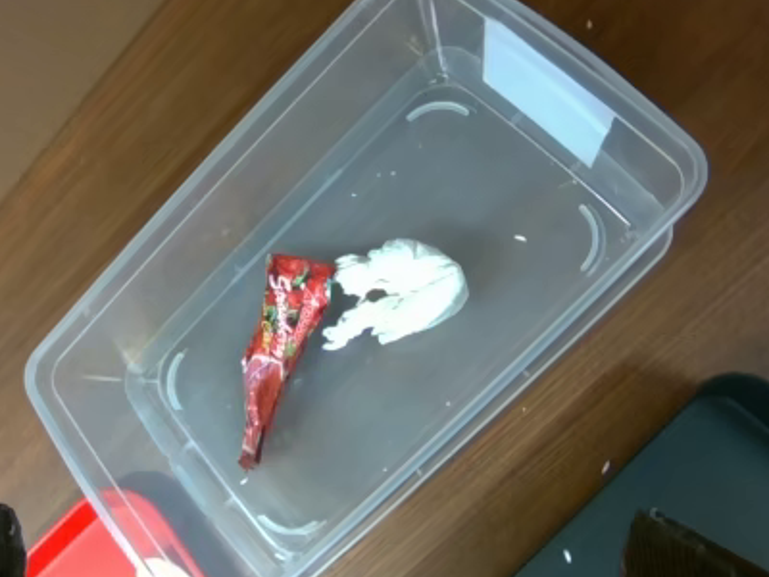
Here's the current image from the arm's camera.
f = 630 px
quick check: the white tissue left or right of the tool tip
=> right
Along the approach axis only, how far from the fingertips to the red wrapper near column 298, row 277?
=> 11.3 inches
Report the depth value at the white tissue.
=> 14.1 inches
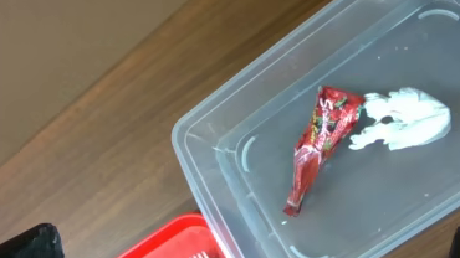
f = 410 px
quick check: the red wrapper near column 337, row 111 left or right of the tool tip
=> right
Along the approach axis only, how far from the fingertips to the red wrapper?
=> 11.4 inches
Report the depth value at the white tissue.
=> 14.4 inches
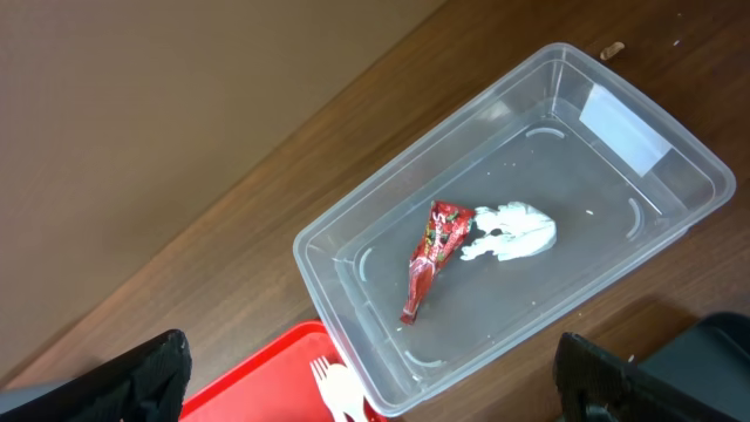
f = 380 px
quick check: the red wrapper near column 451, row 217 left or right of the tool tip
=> right
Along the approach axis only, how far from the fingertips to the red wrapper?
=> 11.5 inches
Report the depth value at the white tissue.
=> 14.2 inches
